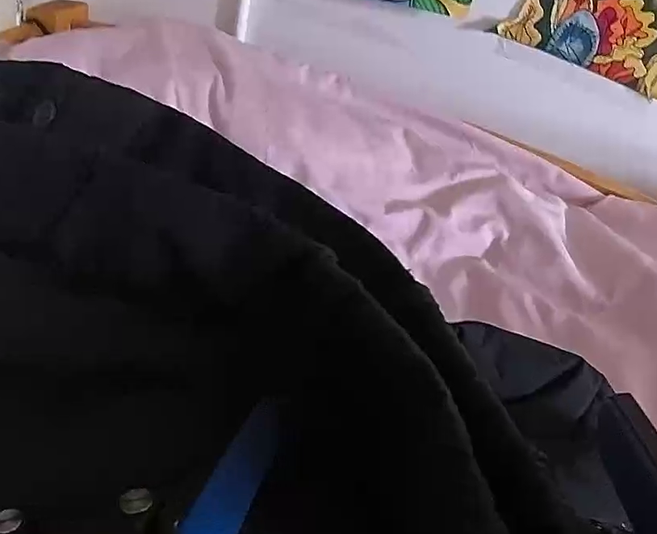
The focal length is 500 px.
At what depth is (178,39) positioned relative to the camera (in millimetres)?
446

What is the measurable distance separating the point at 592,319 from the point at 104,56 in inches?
18.70

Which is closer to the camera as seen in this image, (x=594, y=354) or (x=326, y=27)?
(x=594, y=354)

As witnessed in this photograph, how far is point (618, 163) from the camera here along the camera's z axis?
0.46 m

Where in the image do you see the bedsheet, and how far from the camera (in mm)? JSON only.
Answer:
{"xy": [646, 288], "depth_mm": 300}

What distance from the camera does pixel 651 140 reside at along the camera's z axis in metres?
0.43

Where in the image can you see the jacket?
(82, 288)

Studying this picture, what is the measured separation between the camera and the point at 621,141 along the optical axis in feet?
1.47

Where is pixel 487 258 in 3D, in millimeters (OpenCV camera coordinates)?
(115, -6, 347)

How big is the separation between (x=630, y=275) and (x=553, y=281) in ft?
0.21

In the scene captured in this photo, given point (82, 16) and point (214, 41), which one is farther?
point (82, 16)

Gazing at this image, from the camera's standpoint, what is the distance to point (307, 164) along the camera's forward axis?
36.0 centimetres

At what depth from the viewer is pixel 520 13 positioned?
0.42 meters

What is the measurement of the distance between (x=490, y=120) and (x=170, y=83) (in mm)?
333

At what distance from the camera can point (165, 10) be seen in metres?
0.59

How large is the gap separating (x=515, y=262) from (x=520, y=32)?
10.31 inches

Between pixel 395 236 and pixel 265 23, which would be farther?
pixel 265 23

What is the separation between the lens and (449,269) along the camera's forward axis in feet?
1.13

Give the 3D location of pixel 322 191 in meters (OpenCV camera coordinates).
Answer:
(-0.005, -0.054, 0.354)
